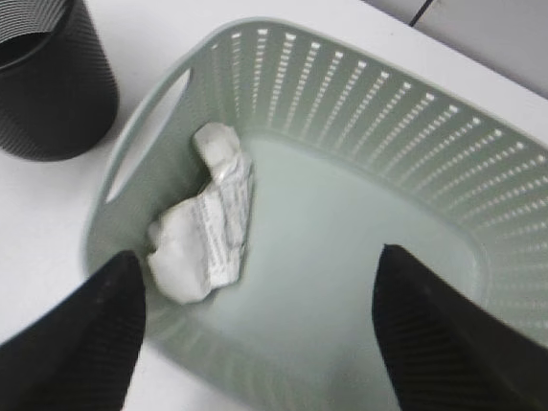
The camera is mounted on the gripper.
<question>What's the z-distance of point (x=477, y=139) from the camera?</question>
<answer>I'd estimate 8.1 inches.</answer>
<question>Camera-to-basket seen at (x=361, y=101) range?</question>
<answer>It's roughly 8.6 inches from the lens.</answer>
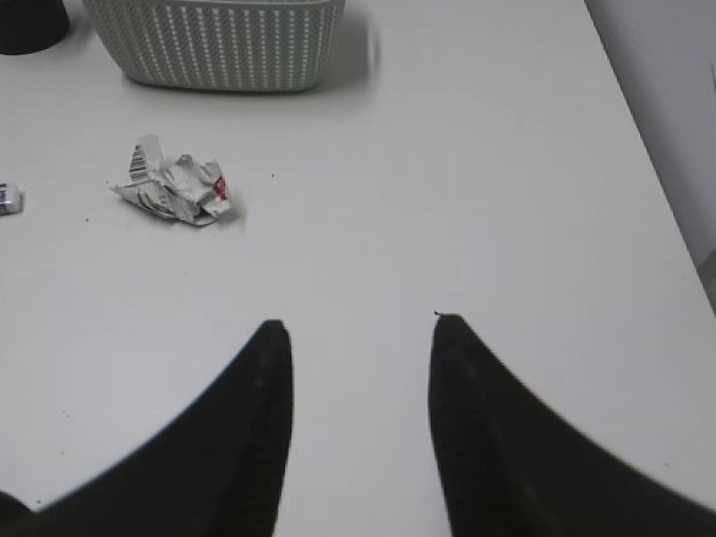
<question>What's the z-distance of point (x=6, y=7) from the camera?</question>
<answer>I'd estimate 19.3 inches.</answer>
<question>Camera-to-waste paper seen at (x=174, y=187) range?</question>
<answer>It's roughly 16.2 inches from the lens.</answer>
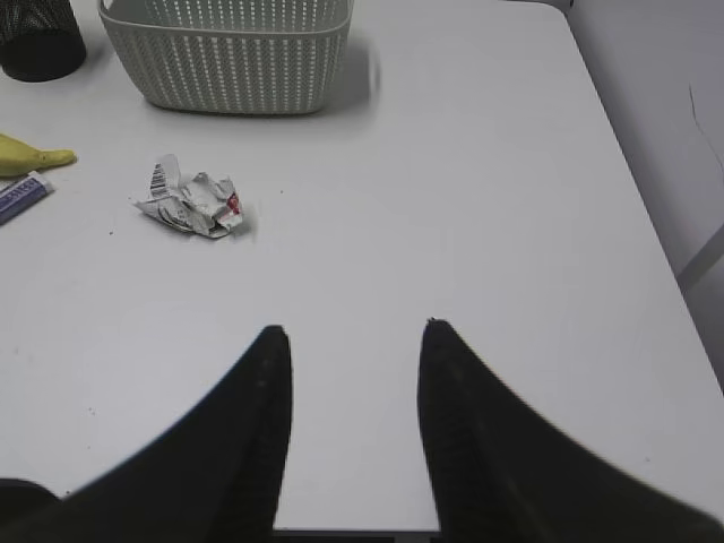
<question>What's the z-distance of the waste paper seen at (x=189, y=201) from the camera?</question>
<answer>I'd estimate 16.3 inches.</answer>
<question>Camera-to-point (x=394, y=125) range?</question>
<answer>It's roughly 20.1 inches from the lens.</answer>
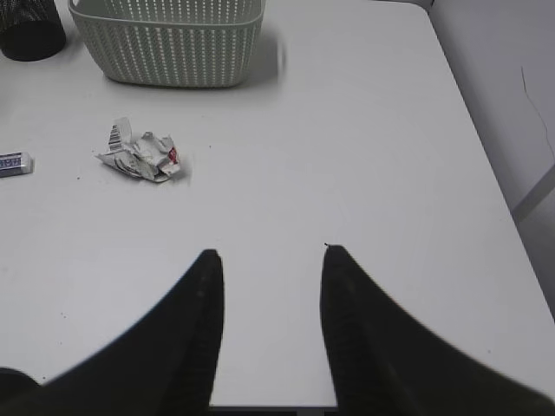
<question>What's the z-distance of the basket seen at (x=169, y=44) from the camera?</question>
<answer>I'd estimate 17.6 inches.</answer>
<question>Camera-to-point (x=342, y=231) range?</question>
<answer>It's roughly 15.6 inches from the lens.</answer>
